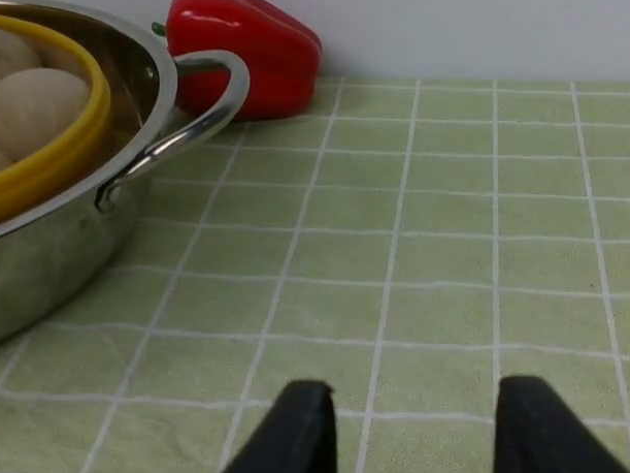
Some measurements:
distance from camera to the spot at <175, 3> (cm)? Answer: 45.2 cm, roughly.
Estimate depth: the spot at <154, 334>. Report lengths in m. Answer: The depth is 0.347 m.
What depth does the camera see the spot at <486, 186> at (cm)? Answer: The spot at <486, 186> sits about 41.6 cm away.
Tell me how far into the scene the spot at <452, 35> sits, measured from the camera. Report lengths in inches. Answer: It's about 20.0 in away.
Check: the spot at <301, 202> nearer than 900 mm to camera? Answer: Yes.
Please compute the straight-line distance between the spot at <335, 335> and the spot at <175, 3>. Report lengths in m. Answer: They're about 0.201 m apart.
